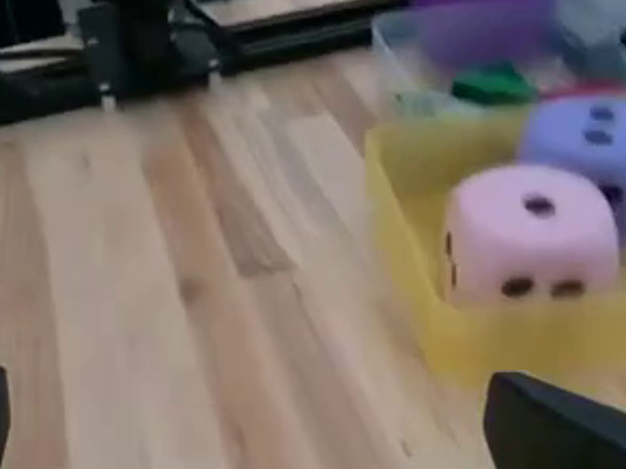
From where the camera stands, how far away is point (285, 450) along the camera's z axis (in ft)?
1.259

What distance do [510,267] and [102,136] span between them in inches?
15.57

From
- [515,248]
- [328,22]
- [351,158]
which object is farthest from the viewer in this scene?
[328,22]

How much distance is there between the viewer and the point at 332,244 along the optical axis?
51.6cm

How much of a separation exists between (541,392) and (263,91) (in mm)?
611

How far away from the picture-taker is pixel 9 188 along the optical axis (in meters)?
0.571

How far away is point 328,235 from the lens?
1.715 ft

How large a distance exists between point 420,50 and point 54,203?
0.336 metres

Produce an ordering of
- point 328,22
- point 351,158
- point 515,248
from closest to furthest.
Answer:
point 515,248, point 351,158, point 328,22

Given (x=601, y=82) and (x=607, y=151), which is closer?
(x=607, y=151)

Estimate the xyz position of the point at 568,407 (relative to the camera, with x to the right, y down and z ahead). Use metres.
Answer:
(0.033, 0.023, 0.097)

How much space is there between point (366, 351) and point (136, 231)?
0.203 meters

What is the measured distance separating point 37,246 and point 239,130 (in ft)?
0.697

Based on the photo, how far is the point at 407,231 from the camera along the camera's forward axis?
418 millimetres

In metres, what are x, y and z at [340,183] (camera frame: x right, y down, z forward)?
(0.019, -0.039, 0.571)

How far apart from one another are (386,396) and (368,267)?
10.9 centimetres

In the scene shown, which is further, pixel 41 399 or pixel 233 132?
pixel 233 132

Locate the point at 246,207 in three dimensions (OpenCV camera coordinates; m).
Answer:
(-0.053, -0.021, 0.548)

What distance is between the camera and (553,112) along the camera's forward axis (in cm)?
48.7

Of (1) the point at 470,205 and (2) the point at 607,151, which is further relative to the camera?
(2) the point at 607,151

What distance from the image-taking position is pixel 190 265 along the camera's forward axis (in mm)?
498

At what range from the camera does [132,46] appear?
665 mm

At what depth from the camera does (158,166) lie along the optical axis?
0.594 metres
